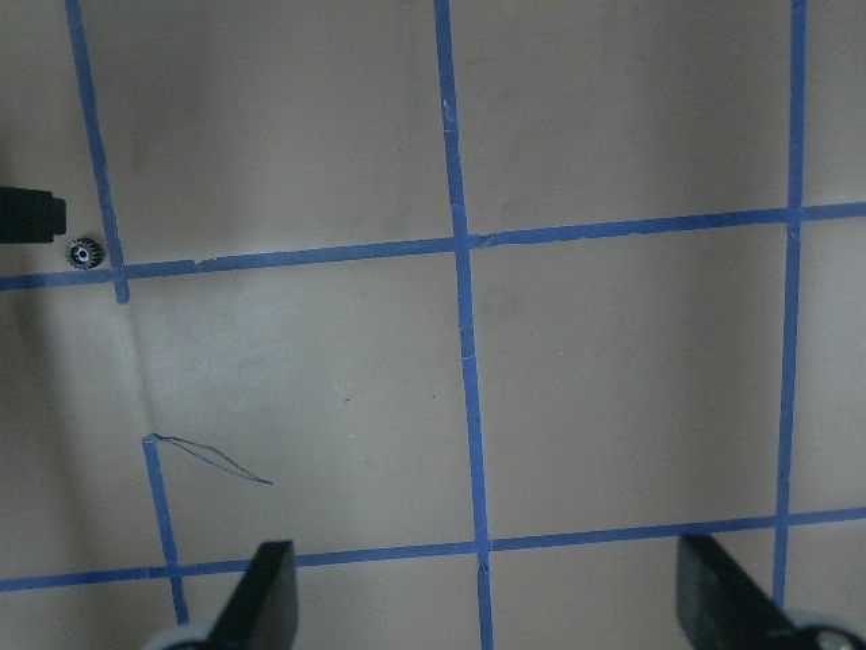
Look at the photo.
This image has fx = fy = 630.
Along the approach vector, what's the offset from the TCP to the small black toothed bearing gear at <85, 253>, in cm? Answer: approx. 29.3 cm
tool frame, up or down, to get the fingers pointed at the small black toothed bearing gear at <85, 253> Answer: up
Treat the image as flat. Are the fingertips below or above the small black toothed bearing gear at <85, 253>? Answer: below
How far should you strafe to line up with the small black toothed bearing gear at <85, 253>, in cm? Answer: left by 26.0 cm
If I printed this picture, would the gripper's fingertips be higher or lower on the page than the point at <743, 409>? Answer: lower
